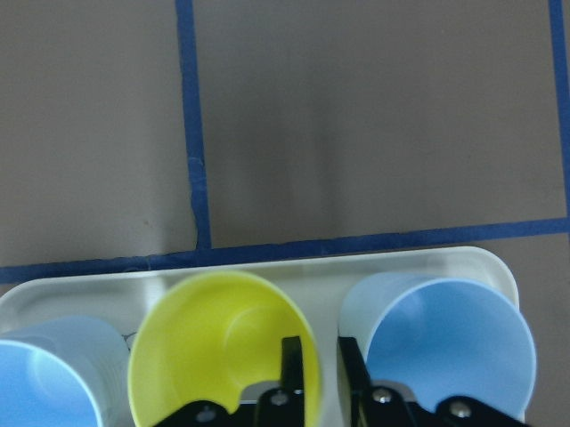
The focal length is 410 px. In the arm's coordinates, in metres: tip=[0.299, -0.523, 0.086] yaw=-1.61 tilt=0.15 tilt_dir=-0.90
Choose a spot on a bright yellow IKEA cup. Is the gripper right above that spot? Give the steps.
Bright yellow IKEA cup: at (214, 357)
Spot straight below the gripper: (316, 356)
Offset right in the picture ≈ -0.043 m
Offset up in the picture ≈ -0.014 m
Picture right, in the arm's axes = (cos(yaw), sin(yaw)) = (cos(-1.61), sin(-1.61)) = (-0.039, -0.999)
Picture up, in the arm's axes = (-sin(yaw), cos(yaw)) = (0.999, -0.039)
Move = offset right × picture right + offset up × picture up = -0.043 × (-0.039, -0.999) + (-0.014) × (0.999, -0.039) = (-0.012, 0.044) m
New position = tip + move = (0.299, -0.523) + (-0.012, 0.044) = (0.287, -0.479) m
Length of the move = √((-0.012)² + 0.044²) = 0.046 m
Lined up (within 0.02 m)? 0.046 ≥ 0.02, so no
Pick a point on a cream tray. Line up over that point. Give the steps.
Cream tray: at (268, 272)
Spot straight below the gripper: (316, 356)
Offset right in the picture ≈ -0.014 m
Offset up in the picture ≈ 0.023 m
Picture right, in the arm's axes = (cos(yaw), sin(yaw)) = (cos(-1.61), sin(-1.61)) = (-0.039, -0.999)
Picture up, in the arm's axes = (-sin(yaw), cos(yaw)) = (0.999, -0.039)
Move = offset right × picture right + offset up × picture up = -0.014 × (-0.039, -0.999) + 0.023 × (0.999, -0.039) = (0.024, 0.013) m
New position = tip + move = (0.299, -0.523) + (0.024, 0.013) = (0.323, -0.510) m
Length of the move = √(0.024² + 0.013²) = 0.027 m
Lined up to begin with (within 0.02 m)? 0.027 ≥ 0.02, so no
